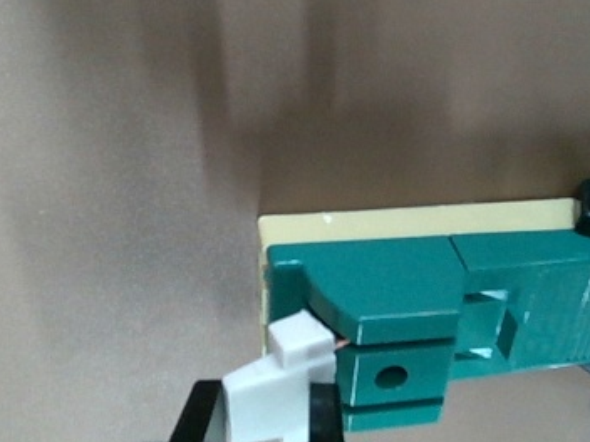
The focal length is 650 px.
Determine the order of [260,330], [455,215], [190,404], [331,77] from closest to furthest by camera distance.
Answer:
[190,404] → [331,77] → [455,215] → [260,330]

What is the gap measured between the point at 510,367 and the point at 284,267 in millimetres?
79

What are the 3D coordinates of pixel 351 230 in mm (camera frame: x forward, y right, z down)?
(184, 16, 2)

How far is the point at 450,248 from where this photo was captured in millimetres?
178

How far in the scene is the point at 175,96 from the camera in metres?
0.168

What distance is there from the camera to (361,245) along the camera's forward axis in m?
0.179

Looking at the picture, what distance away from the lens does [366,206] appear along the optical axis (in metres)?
0.193

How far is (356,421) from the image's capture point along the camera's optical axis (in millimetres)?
174

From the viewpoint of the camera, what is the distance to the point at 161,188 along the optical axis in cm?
18.1

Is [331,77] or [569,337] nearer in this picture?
[331,77]

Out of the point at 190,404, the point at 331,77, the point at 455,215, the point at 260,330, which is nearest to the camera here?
the point at 190,404

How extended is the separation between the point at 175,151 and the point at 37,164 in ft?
0.118

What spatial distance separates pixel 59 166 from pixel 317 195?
7.1 cm

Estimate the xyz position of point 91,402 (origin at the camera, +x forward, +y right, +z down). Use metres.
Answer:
(0.217, -0.067, 0.059)

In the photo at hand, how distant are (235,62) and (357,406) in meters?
0.094

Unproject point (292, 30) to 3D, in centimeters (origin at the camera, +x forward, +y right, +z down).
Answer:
(16.3, -0.1, -4.8)

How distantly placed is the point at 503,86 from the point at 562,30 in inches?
0.84

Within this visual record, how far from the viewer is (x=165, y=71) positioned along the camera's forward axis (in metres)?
0.164

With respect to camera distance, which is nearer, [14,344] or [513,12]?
[513,12]

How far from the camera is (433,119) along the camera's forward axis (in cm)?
18.1

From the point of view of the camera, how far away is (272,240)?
0.179 metres

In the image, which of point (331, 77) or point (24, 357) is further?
point (24, 357)

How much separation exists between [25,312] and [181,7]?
0.336 ft
